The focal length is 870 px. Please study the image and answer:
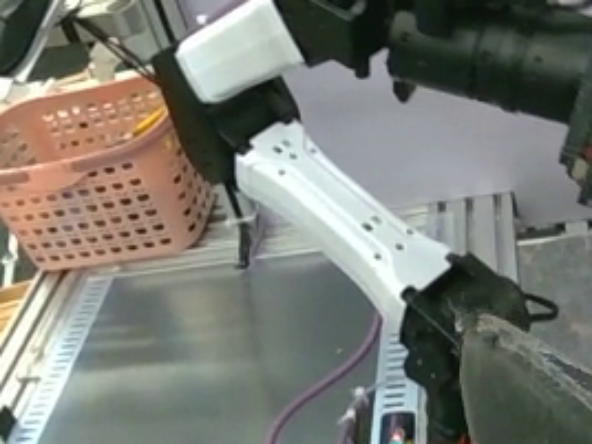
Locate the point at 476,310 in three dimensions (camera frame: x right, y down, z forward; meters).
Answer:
(0.126, 0.062, 0.617)

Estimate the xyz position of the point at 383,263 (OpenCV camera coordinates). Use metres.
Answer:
(0.063, 0.031, 0.644)

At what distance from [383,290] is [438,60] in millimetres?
229

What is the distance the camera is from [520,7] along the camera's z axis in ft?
1.454

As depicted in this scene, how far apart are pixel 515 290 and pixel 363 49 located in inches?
9.29

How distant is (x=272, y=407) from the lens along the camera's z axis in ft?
2.584

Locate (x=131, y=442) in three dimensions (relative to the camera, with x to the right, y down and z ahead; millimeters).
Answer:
(-156, 208, 800)

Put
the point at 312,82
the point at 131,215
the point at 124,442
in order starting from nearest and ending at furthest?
the point at 124,442 → the point at 312,82 → the point at 131,215

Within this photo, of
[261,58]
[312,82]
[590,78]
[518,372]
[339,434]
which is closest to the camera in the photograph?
[518,372]

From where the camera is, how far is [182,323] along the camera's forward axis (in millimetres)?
927

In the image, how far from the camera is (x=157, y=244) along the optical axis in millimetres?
1031

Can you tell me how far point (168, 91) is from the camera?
2.317 feet

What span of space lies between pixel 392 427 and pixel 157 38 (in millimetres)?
448

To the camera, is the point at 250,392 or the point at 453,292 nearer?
the point at 453,292

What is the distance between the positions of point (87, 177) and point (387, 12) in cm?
57.7

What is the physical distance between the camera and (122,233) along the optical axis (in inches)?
40.27

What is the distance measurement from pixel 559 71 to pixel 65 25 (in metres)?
0.606

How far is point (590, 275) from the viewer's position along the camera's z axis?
2.684 ft

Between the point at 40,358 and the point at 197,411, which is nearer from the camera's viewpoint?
the point at 197,411

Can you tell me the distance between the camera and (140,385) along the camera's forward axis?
86.4cm

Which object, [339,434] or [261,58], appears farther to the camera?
[339,434]

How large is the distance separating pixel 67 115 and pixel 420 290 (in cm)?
69.9

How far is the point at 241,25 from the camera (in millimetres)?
594
